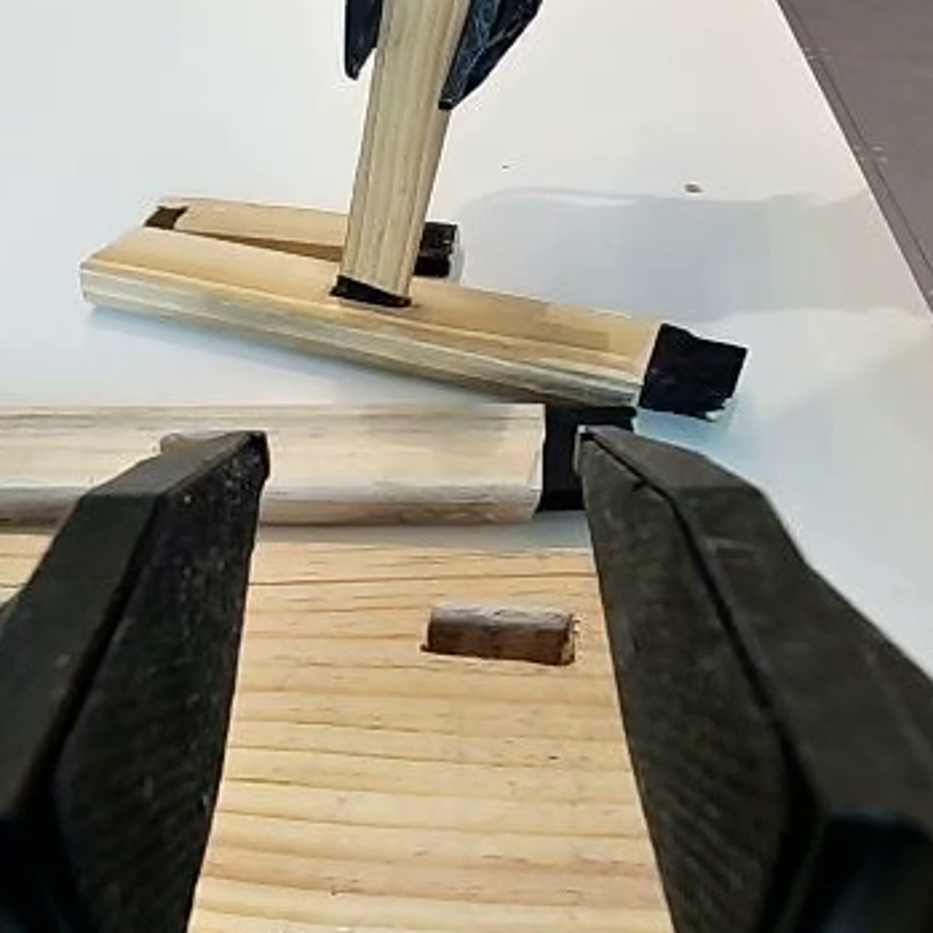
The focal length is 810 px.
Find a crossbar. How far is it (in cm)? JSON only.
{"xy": [418, 108], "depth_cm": 24.1}
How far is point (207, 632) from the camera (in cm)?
8.0
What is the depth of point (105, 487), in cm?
7.8
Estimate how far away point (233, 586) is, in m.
0.089
